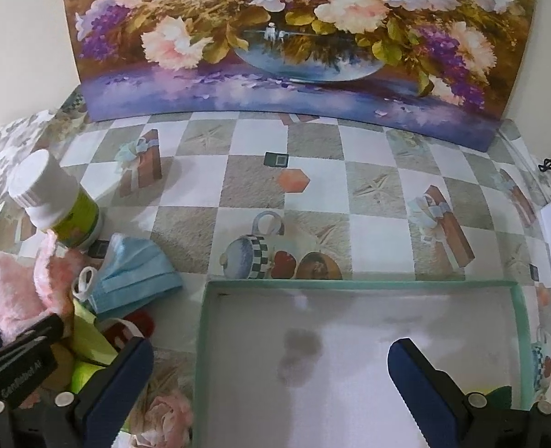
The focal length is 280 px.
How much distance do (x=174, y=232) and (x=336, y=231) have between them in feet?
0.48

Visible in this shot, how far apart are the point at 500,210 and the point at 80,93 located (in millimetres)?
645

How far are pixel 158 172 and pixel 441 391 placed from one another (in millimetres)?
301

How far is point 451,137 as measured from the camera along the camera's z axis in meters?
0.33

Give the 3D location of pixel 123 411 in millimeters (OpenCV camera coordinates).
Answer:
(-51, 60, 68)

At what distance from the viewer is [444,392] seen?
62 millimetres

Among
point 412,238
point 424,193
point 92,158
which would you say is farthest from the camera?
point 92,158

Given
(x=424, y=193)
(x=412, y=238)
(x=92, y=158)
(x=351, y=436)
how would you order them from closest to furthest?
(x=351, y=436) → (x=412, y=238) → (x=424, y=193) → (x=92, y=158)

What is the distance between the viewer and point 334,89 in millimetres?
305

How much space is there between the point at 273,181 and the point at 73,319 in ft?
0.70

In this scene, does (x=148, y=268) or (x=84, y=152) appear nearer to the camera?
(x=148, y=268)

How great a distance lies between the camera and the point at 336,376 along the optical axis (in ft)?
0.60

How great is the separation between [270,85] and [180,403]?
328 millimetres

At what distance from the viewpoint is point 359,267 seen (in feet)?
0.76

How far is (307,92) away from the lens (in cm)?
31.1

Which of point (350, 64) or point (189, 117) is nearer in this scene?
point (350, 64)

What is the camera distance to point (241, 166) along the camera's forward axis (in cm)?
28.5

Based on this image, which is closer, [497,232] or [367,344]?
[367,344]

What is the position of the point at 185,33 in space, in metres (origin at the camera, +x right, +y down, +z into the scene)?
(-0.099, -0.223, 0.259)

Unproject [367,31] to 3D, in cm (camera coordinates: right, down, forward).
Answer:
(10.1, -21.7, 24.7)

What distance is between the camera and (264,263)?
0.23 meters

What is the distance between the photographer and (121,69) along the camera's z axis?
0.934 feet

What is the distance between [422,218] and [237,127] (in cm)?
22.8
